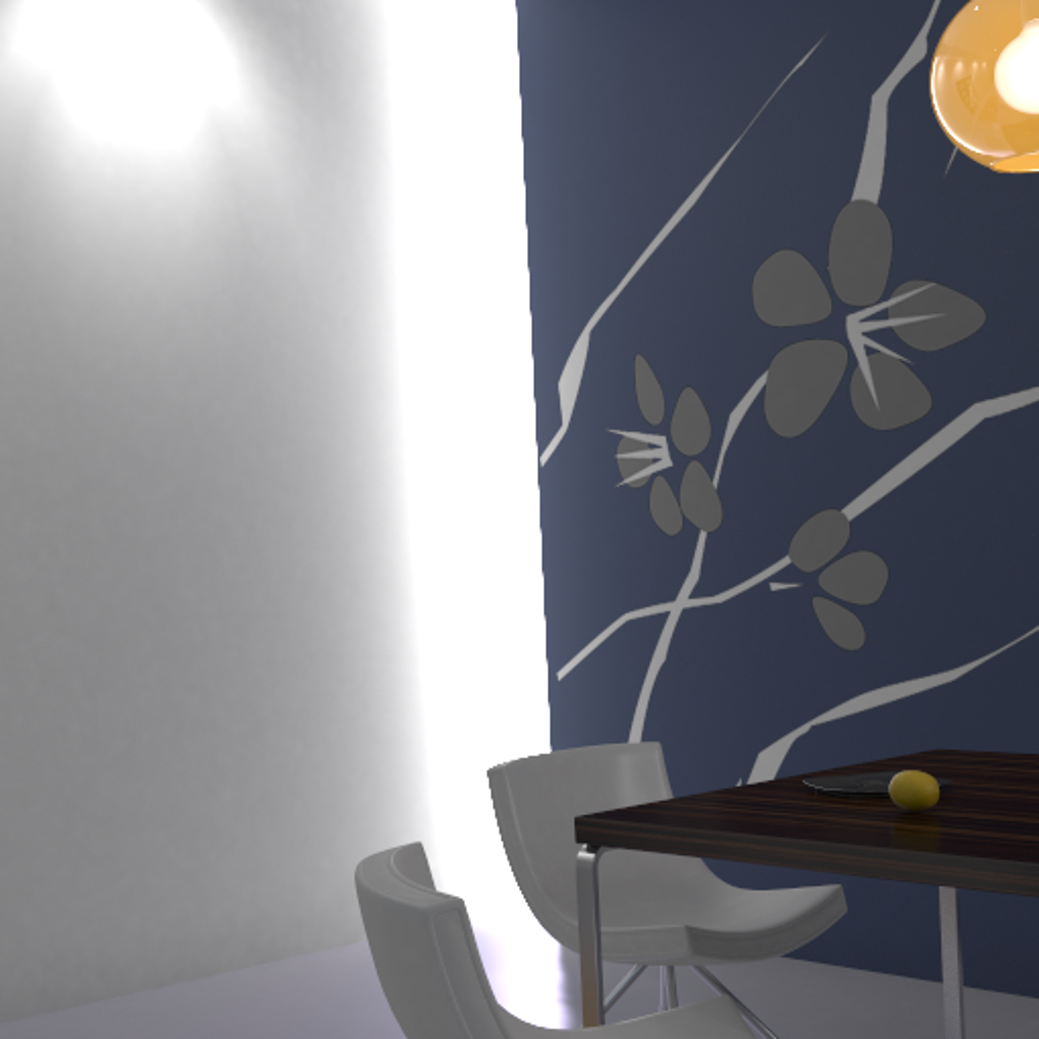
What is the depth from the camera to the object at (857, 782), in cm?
328.6
